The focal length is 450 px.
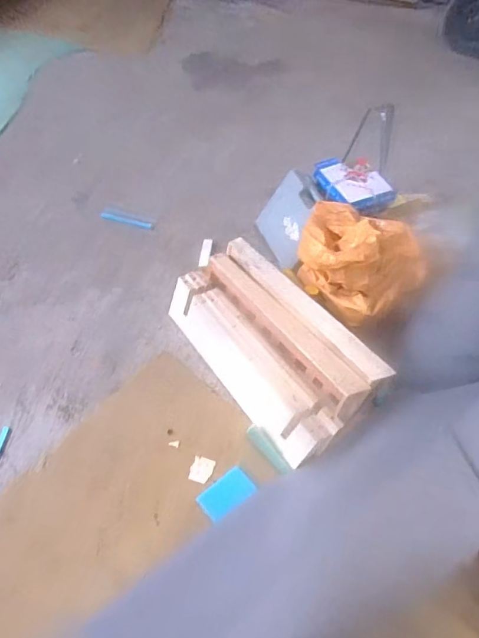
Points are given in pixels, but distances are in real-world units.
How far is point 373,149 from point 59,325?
1.58 meters

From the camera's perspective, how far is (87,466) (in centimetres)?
139.8

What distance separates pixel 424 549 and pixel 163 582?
728 mm

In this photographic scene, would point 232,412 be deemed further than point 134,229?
No

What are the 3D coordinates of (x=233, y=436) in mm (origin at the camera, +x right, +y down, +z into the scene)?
(-21, 399, 1527)

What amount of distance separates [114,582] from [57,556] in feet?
0.60

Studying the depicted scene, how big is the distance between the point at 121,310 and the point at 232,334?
45.8 cm

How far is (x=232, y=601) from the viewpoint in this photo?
1.20 meters

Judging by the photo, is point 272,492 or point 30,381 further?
point 30,381

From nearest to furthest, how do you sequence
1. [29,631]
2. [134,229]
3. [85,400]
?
1. [29,631]
2. [85,400]
3. [134,229]

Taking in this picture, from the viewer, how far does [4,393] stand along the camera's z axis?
1.54 metres

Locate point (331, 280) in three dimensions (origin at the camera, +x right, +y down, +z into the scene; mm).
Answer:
(300, -124, 1464)

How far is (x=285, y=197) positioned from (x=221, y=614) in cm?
150.9

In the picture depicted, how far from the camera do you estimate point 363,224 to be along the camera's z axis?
5.091 ft

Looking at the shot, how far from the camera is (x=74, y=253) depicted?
6.034 ft

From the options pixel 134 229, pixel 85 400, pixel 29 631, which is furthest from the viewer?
pixel 134 229

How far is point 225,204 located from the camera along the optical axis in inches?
83.07

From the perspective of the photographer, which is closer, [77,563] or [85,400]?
[77,563]

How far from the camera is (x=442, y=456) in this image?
1312 millimetres

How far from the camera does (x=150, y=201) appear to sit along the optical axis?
208.7 cm

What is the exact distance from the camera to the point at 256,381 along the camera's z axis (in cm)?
154.5

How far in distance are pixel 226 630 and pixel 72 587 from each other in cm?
46.3

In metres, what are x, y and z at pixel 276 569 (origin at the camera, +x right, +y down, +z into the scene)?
(0.106, 0.706, 1.262)
